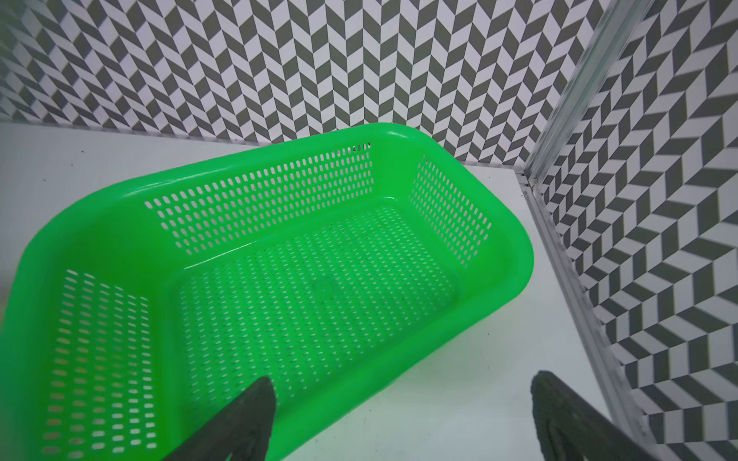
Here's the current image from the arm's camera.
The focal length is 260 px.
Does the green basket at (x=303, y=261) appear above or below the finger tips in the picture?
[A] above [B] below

[A]

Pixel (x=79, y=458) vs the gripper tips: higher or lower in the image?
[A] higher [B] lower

[B]

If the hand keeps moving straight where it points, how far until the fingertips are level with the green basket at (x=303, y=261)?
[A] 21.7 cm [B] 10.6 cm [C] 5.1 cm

[A]

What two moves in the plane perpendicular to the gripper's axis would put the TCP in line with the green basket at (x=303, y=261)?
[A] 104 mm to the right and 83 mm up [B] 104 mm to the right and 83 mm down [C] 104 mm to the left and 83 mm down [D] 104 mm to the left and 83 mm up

[C]

